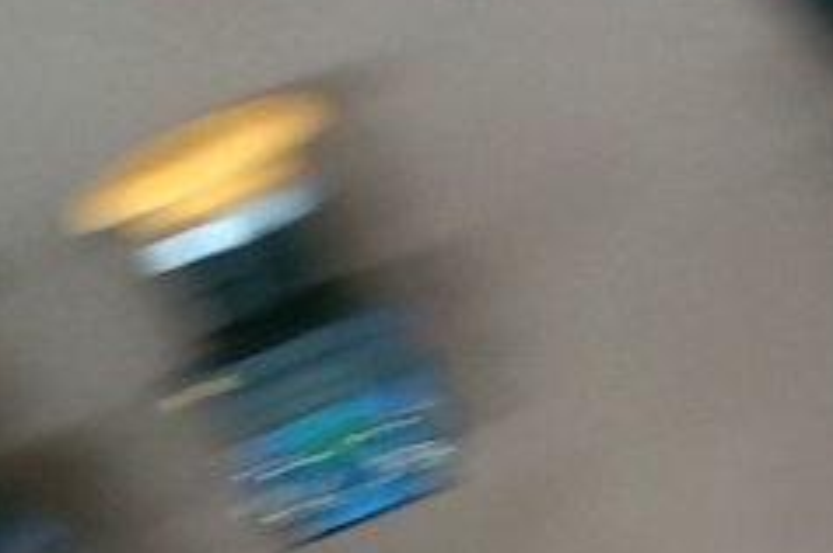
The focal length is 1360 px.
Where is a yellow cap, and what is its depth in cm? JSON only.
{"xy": [239, 155], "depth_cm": 23.2}
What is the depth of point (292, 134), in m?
0.238
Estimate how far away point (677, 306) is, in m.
0.283
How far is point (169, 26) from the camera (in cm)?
25.1
